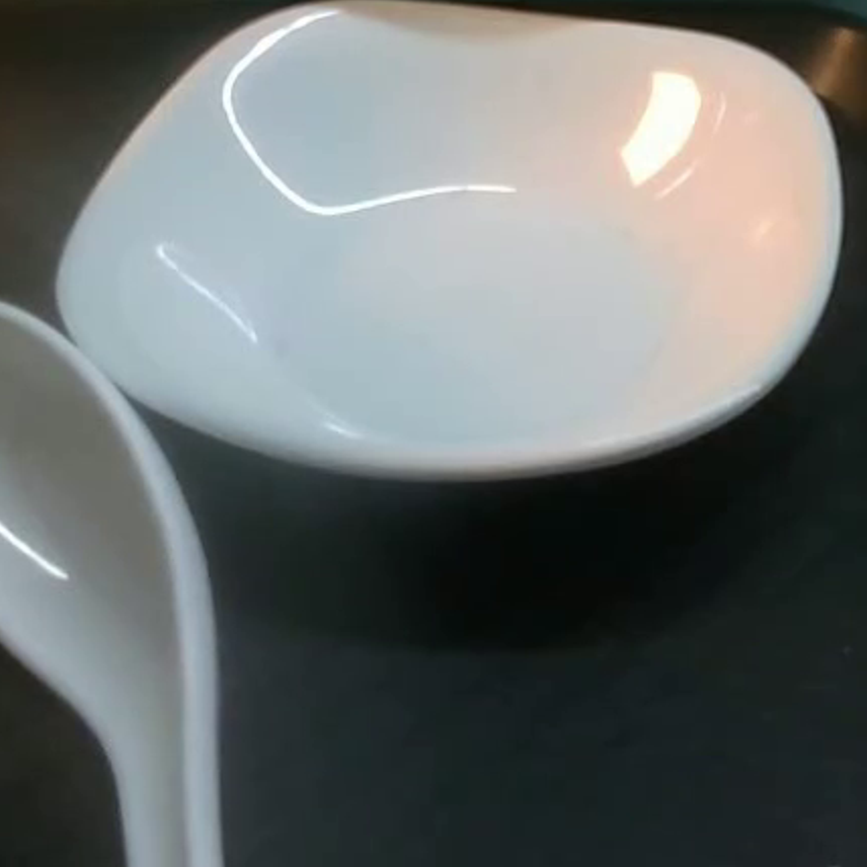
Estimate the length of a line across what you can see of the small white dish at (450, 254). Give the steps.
Actual span ≈ 12.3 cm
Edges: (85, 207), (831, 282)
Span in pixels = √((831 − 85)² + (282 − 207)²) = 750 px
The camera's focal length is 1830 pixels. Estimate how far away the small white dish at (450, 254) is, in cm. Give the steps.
Depth = focal length × actual span ÷ span in pixels = 1830 × 12.3 ÷ 750 = 30.0 cm
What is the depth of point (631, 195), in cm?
34.2
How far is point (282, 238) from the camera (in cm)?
32.6
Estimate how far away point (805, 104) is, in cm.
33.3
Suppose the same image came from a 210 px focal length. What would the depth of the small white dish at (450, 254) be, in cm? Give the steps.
Depth = focal length × actual span ÷ span in pixels = 210 × 12.3 ÷ 750 = 3.4 cm
